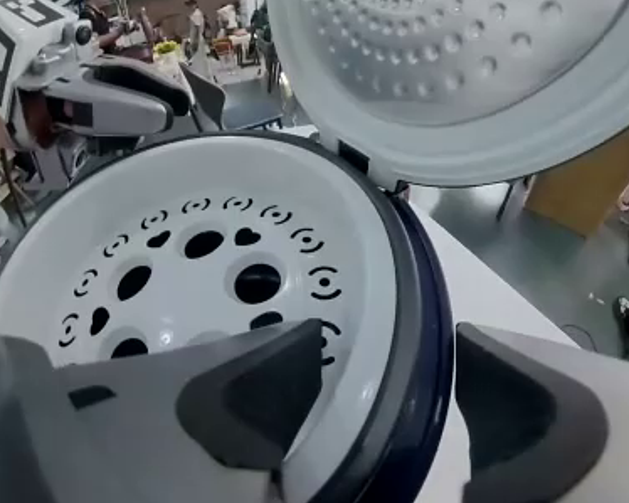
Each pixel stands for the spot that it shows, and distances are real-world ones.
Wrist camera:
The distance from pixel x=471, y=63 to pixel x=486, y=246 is 146.0 cm.
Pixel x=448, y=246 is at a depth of 37.7 cm.
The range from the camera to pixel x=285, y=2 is 13.9 cm.
